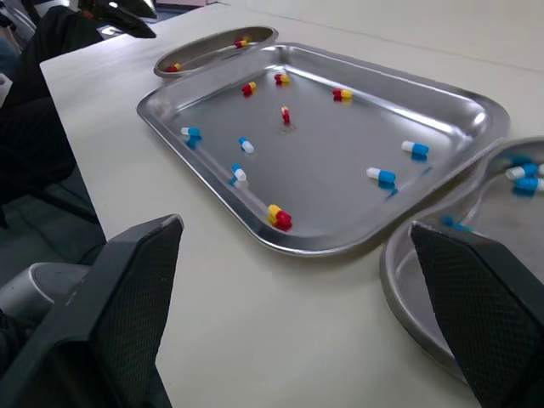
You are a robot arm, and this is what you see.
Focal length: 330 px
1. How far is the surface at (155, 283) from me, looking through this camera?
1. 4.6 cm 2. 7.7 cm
2.
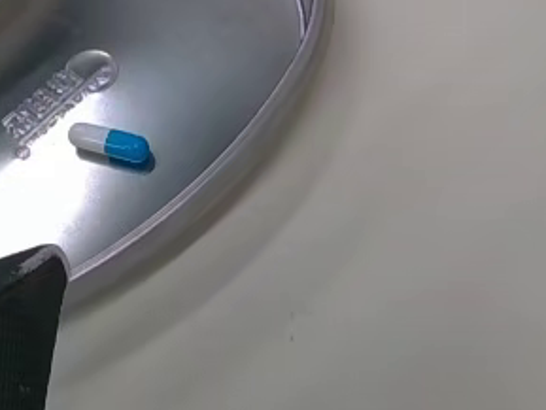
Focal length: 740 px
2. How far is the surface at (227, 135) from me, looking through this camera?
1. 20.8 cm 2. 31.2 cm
1.
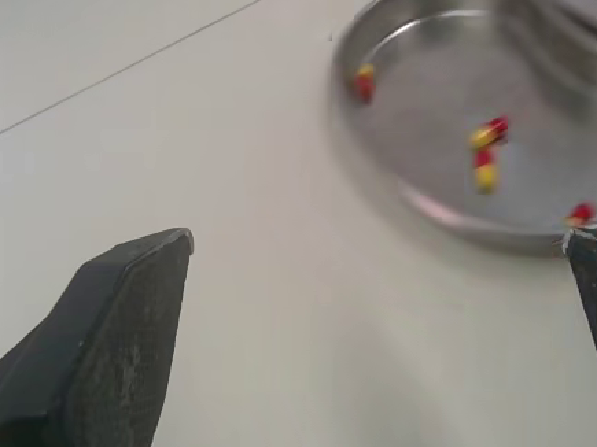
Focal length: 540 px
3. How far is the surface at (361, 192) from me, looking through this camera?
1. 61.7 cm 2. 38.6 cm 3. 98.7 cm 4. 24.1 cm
4.
